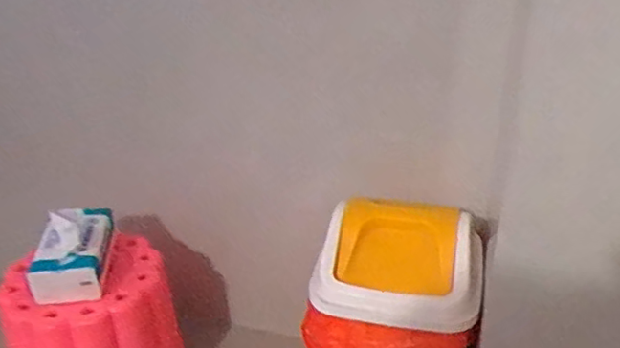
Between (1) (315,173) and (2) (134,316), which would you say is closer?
(2) (134,316)

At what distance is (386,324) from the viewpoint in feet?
2.56

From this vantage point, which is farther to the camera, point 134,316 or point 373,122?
point 373,122

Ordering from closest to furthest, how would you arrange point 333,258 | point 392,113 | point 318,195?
1. point 333,258
2. point 392,113
3. point 318,195

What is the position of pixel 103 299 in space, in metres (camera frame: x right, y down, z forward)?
(-0.289, 0.176, 0.867)

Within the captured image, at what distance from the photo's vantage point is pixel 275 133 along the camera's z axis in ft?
3.22

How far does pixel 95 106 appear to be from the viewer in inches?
33.66

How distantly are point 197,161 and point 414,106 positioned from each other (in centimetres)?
36.4

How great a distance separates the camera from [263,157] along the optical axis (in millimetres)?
1021

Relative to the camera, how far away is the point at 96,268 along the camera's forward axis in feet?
2.80

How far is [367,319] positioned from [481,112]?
15.09 inches

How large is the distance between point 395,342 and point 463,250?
0.15m

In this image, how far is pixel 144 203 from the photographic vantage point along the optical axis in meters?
1.05

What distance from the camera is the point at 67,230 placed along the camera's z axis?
0.92 m

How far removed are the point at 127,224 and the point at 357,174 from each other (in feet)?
1.35

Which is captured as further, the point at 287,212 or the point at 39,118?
the point at 287,212

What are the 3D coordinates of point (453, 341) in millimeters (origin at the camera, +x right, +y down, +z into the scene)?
(180, 211, 780)

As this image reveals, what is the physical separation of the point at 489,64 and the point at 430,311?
37.8 centimetres

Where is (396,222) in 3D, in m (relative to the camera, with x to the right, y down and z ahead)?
(0.117, 0.065, 0.834)

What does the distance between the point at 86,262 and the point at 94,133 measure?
7.58 inches

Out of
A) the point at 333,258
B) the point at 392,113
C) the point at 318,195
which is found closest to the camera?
the point at 333,258

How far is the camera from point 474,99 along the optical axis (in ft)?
3.11

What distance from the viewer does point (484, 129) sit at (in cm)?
96.9
